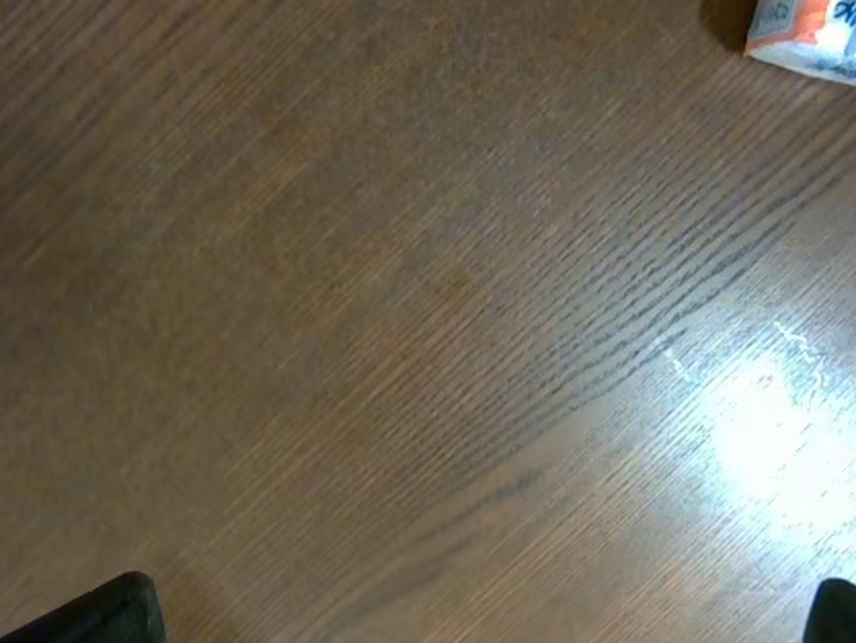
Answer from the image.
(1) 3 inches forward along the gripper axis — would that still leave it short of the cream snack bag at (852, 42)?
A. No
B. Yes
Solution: B
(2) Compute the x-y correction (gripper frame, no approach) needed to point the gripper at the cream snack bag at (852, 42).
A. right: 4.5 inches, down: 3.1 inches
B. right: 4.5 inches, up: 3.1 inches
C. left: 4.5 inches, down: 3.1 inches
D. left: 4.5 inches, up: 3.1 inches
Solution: B
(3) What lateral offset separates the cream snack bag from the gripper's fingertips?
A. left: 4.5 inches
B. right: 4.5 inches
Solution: B
